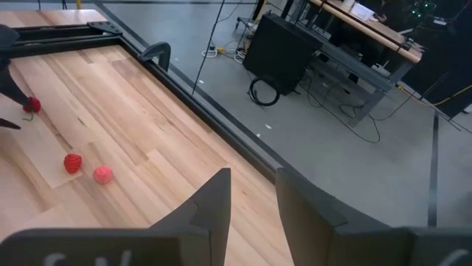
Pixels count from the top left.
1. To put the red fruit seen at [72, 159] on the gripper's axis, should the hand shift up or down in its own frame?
down
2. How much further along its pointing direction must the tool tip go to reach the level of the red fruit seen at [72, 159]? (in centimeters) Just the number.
21.3
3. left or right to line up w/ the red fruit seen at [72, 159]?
left
